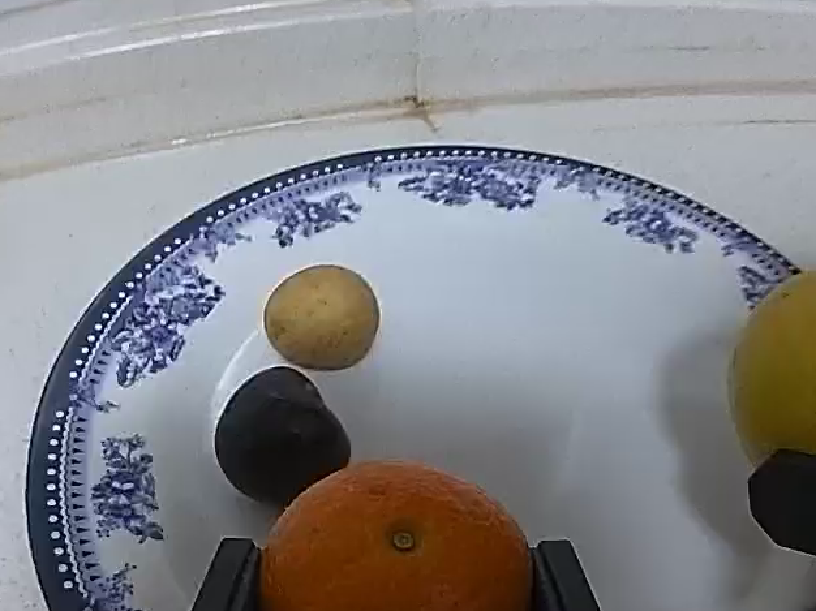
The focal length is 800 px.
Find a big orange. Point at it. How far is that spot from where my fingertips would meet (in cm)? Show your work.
Where the fingertips would meet: at (393, 566), depth ≈ 13.1 cm
Big orange: at (391, 575), depth ≈ 9.7 cm
Forward = object depth - fingertip depth = 9.7 - 13.1 = -3.4 cm
Right of the fingertips ≈ 0.0 cm
Down from the fingertips ≈ -0.8 cm
Total distance = sqrt(forward^2 + right^2 + down^2) = sqrt((-3.4)^2 + 0.0^2 + (-0.8)^2) = 3.5 cm
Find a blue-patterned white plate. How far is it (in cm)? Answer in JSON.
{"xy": [558, 304], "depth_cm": 22.8}
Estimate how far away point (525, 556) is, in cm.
11.0
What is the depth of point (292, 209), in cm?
24.6
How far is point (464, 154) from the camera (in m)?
0.27
